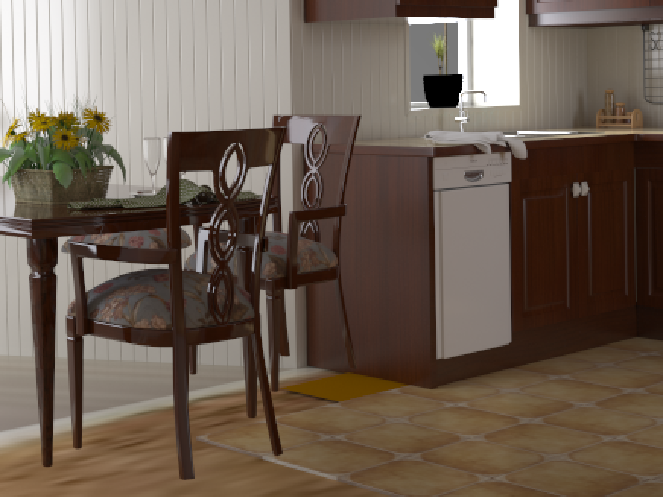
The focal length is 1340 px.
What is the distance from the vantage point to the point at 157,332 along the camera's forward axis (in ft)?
9.58

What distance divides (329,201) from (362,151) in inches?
9.9

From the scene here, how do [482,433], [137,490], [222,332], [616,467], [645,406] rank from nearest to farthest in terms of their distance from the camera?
1. [222,332]
2. [137,490]
3. [616,467]
4. [482,433]
5. [645,406]

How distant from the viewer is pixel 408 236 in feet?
15.2

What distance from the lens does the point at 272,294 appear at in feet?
12.1

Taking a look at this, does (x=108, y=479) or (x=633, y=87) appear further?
(x=633, y=87)

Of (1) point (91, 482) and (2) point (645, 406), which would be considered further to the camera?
(2) point (645, 406)

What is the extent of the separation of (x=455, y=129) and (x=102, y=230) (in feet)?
9.40

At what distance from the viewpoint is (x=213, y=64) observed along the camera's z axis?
4.91 m

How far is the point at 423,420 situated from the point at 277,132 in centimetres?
150

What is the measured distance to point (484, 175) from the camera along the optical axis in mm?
4757

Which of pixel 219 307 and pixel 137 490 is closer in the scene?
pixel 219 307

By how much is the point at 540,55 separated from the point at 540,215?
1191mm

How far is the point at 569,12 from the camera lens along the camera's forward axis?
5.73 metres

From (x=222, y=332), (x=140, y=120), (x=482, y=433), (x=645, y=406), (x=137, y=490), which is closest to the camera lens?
(x=222, y=332)

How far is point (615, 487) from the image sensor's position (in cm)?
357

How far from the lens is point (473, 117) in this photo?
5647mm

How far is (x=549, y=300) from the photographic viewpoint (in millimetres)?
5092

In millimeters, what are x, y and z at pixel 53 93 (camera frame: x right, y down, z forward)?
(-1060, -590, 5051)

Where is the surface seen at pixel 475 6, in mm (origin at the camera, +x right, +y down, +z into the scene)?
(518, -875, 4892)

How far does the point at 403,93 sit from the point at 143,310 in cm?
259

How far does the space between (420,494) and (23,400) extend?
1.60m

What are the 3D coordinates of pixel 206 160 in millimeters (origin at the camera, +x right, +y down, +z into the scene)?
(-267, -187, 2858)
